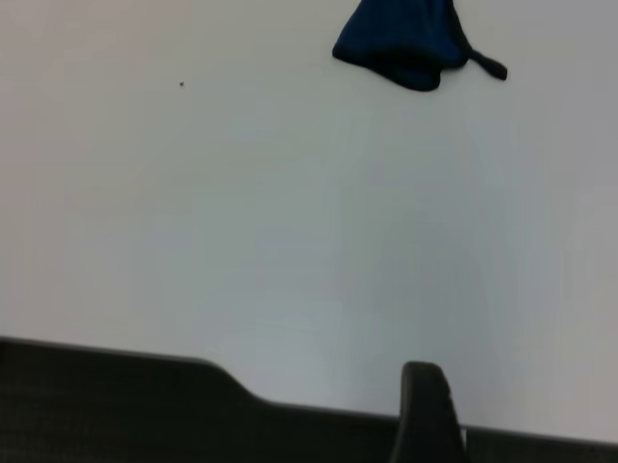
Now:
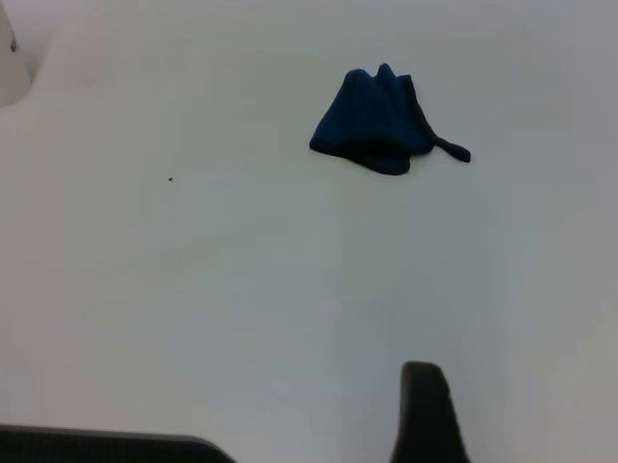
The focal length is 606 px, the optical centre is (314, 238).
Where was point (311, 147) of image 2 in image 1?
[334, 54]
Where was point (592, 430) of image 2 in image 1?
[608, 373]
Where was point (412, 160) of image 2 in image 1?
[443, 74]
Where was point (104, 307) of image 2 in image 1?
[109, 221]
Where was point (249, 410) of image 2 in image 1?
[257, 334]
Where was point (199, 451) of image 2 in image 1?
[205, 372]
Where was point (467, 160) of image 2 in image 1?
[504, 77]
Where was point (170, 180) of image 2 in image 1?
[181, 84]
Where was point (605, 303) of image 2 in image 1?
out of view
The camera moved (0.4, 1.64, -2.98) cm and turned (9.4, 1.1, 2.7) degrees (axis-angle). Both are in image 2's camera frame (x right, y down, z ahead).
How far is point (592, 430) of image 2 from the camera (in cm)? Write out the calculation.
Match in image 1: (608, 373)
Lens distortion: small
Corrected for the turn = (608, 373) rotated by (-9.4, -1.1, -2.7) degrees = (617, 466)
Parallax in y = 466 - 430 = 36 px
Pixels from centre = 466 - 238 = 228 px
Depth = (focal length * move down - pixels from centre * move ahead) / parallax = (606 * 1.64 - 228 * (-2.98)) / 36 = (993.84 - (-679.44)) / 36 = 1673.28 / 36 = 46.5 cm
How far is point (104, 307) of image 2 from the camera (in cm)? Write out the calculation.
Match in image 1: (109, 221)
Lens distortion: small
Corrected for the turn = (109, 221) rotated by (-9.4, -1.1, -2.7) degrees = (96, 331)
Parallax in y = 331 - 307 = 24 px
Pixels from centre = 331 - 238 = 93 px
Depth = (focal length * move down - pixels from centre * move ahead) / parallax = (606 * 1.64 - 93 * (-2.98)) / 24 = (993.84 - (-277.14)) / 24 = 1270.98 / 24 = 53.0 cm
